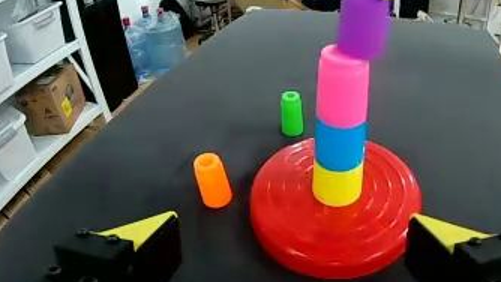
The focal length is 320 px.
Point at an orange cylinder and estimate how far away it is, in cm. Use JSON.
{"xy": [209, 170], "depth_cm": 28.9}
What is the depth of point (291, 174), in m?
0.318
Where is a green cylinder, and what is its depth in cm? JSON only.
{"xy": [293, 111], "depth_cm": 39.4}
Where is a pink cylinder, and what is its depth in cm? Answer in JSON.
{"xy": [342, 74], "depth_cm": 21.3}
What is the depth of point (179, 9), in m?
2.499
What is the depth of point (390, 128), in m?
0.417
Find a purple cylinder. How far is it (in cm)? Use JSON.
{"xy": [362, 24], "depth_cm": 20.0}
